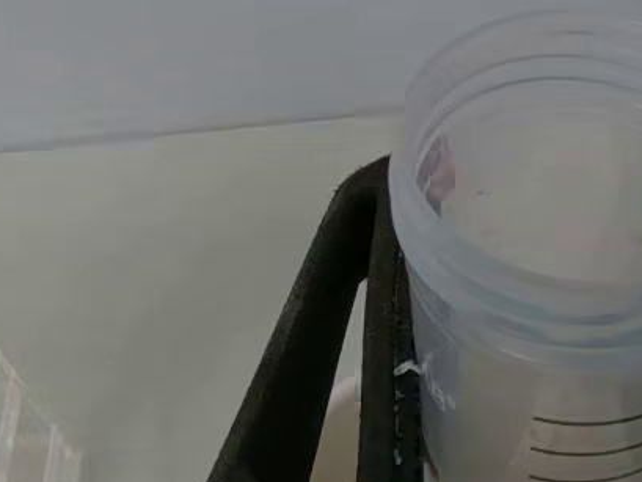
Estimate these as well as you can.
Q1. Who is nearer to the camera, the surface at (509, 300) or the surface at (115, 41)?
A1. surface at (509, 300)

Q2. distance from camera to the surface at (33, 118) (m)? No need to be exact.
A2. 0.30

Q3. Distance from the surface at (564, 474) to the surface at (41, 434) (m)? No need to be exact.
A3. 0.16

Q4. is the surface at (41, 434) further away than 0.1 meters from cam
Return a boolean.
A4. True

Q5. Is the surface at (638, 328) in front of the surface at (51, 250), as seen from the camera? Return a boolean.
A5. True

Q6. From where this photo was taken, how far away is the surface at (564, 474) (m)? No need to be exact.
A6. 0.10

